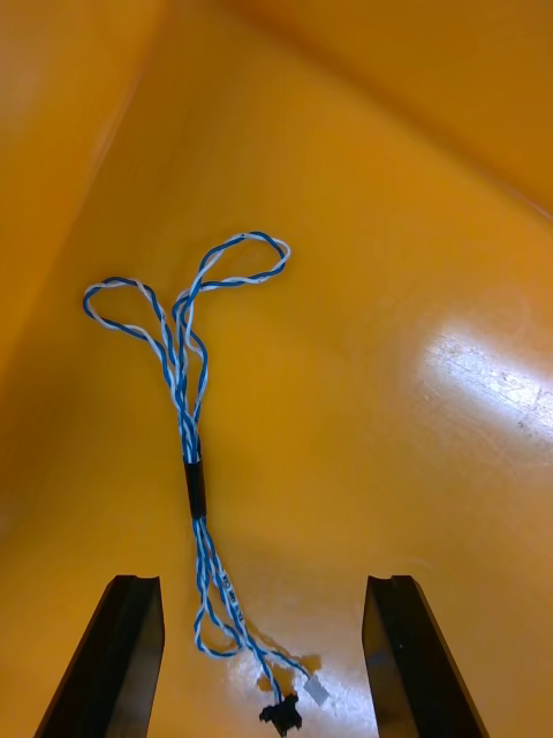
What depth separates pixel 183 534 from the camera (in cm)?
15.0

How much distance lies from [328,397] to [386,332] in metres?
0.03

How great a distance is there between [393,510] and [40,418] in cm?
11.8

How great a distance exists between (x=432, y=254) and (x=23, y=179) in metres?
0.11

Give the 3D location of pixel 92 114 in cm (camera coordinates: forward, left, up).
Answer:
(11.5, 4.4, 6.5)

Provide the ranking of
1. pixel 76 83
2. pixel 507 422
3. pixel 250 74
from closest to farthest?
pixel 76 83, pixel 250 74, pixel 507 422

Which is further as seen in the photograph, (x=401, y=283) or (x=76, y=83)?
(x=401, y=283)

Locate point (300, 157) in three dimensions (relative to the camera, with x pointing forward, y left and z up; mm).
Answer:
(130, -10, 61)

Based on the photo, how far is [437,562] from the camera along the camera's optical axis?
160mm

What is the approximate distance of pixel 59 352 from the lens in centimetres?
13.5

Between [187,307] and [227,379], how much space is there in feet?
0.08

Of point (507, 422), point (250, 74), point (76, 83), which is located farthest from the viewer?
point (507, 422)

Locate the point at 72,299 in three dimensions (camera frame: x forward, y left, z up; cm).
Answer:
(13.3, 5.7, 2.0)

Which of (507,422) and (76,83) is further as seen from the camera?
(507,422)

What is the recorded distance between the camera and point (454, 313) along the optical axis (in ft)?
0.47

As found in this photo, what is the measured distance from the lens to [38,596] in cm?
15.0

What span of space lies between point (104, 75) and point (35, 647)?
178 mm

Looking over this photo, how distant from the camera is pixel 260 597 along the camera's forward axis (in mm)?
157

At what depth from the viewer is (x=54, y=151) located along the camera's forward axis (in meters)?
0.11

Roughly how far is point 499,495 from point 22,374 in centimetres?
16.1

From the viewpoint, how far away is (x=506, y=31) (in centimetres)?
9.3

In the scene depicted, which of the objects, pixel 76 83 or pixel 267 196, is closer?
pixel 76 83

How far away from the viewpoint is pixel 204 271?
12.9 centimetres
